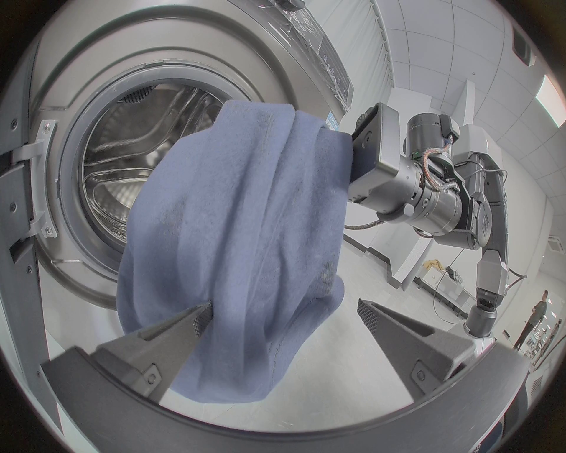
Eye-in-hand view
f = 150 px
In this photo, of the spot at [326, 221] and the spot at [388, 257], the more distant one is the spot at [388, 257].
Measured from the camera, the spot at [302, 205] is 10 centimeters away.
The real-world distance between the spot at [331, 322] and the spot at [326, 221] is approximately 81 centimeters.
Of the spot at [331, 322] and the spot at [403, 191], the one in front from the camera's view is the spot at [403, 191].
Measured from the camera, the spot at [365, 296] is 106 centimeters away.
